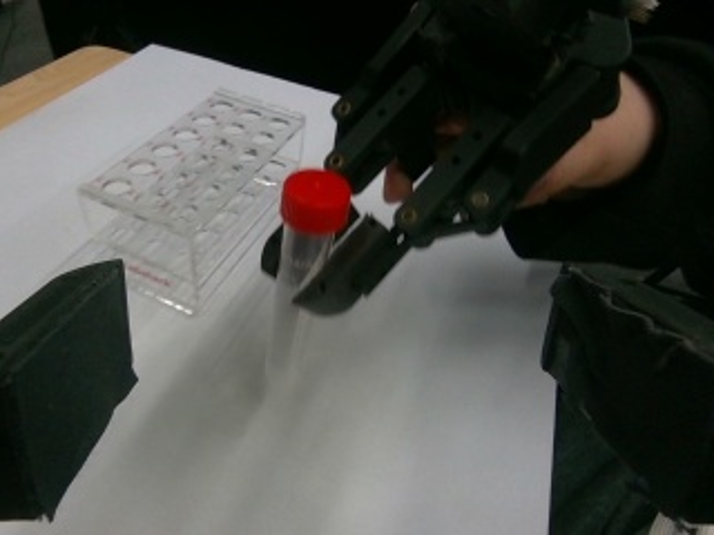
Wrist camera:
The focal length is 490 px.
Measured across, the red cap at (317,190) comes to 0.8 inches.
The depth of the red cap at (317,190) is 5.7 inches.
